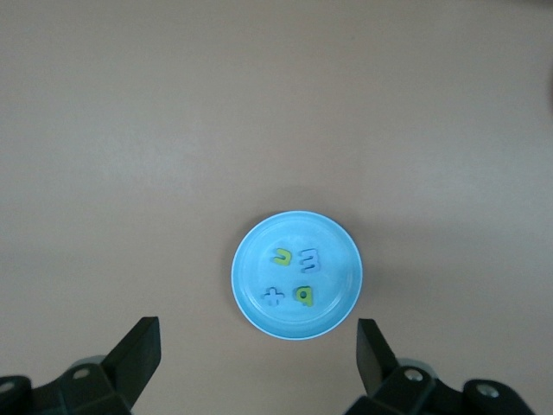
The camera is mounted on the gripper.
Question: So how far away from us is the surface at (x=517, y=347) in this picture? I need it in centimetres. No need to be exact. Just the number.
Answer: 57

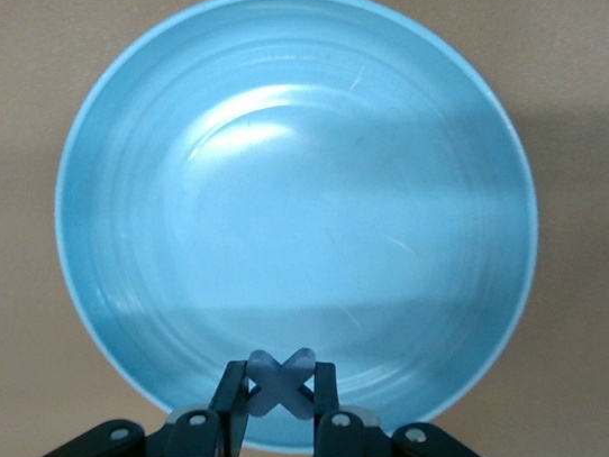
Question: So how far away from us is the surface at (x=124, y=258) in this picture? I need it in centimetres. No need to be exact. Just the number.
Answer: 21

